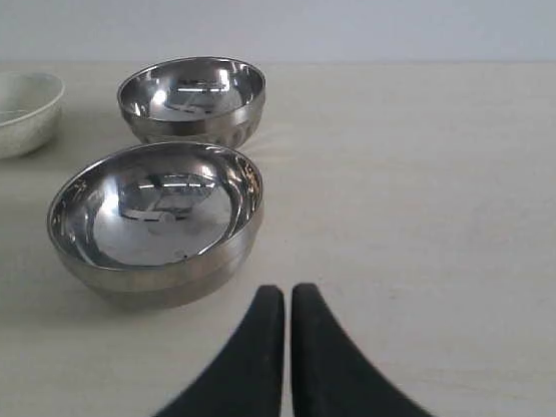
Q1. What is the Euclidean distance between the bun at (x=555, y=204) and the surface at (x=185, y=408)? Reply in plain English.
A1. I can't find the bun in this picture.

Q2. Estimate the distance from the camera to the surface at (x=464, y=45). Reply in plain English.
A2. 24.6 inches or so.

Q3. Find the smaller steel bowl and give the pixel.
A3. (x=193, y=98)

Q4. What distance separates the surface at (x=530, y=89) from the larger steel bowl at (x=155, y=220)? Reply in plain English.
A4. Approximately 18.1 inches.

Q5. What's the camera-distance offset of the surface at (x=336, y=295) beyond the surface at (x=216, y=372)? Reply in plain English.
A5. By about 10.3 inches.

